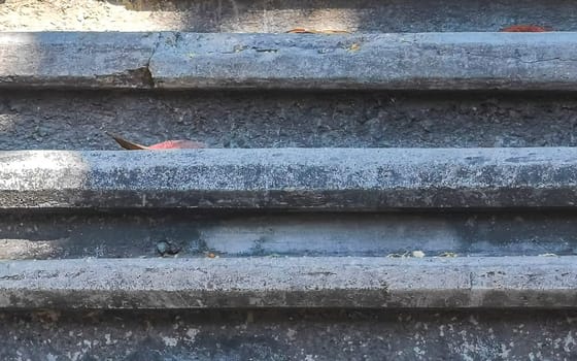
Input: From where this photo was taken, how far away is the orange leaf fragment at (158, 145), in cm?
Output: ~105.6 cm
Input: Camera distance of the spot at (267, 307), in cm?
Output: ~95.4 cm
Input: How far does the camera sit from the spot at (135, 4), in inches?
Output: ~47.6 in
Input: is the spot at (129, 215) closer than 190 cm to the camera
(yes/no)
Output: yes
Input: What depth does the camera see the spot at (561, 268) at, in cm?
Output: ~93.3 cm
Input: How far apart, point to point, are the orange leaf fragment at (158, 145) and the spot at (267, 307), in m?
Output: ~0.223 m
